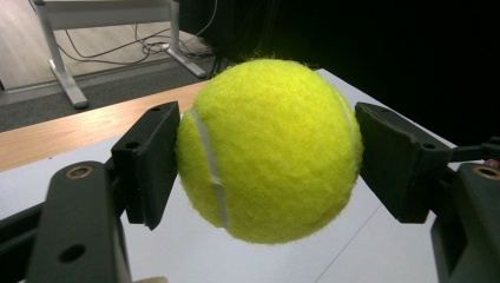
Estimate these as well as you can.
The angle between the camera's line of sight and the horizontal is 38 deg.
